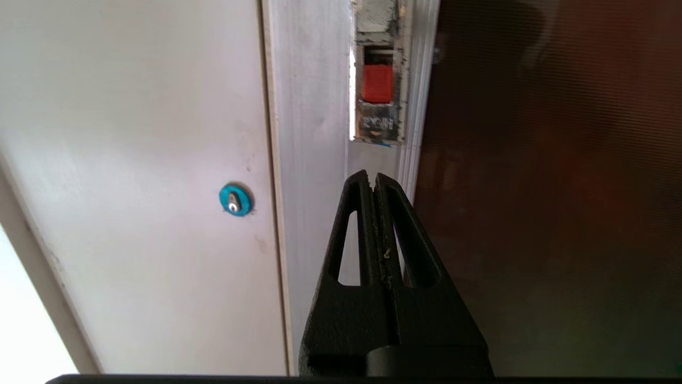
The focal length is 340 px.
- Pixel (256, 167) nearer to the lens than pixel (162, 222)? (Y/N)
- Y.
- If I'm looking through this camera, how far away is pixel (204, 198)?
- Depth: 508 millimeters.
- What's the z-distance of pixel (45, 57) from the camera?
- Pixel (45, 57) sits about 483 millimeters away.
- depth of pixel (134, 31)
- I'd estimate 426 millimeters.
